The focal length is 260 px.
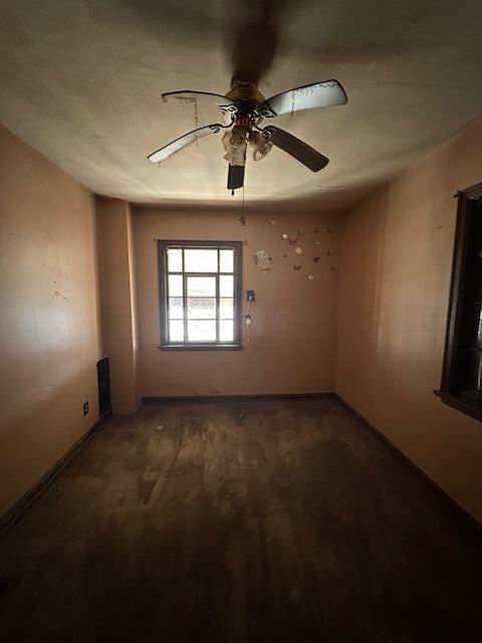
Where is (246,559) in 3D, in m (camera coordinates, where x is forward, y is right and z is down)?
(1.46, 0.03, 1.34)

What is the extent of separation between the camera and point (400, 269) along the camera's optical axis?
230cm

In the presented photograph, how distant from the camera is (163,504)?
6.01 ft

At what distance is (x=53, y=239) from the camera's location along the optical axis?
82.1 inches

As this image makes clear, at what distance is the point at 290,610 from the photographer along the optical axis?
122 cm

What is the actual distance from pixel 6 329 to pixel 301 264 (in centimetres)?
297

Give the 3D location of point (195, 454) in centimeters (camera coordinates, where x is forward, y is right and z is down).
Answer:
(240, -42, 123)

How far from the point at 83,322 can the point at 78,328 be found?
0.34ft

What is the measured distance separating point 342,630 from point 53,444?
2215mm

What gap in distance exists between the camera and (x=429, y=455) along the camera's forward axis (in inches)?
77.5

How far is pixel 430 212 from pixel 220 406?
2.94 m

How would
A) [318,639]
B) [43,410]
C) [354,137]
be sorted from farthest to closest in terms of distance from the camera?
[43,410]
[354,137]
[318,639]

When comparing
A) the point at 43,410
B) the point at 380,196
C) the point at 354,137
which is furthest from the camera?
the point at 380,196

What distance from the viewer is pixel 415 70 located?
45.7 inches

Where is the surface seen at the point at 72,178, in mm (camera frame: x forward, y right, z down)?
(2348, -1521, -1294)

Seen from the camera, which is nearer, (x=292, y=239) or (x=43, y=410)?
(x=43, y=410)

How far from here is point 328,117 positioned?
147cm

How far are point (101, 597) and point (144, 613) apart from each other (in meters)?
0.24

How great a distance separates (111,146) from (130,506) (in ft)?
8.23

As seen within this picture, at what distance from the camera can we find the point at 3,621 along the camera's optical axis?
1176 millimetres

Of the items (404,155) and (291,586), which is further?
(404,155)

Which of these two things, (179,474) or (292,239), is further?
(292,239)

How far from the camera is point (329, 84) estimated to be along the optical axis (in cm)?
95
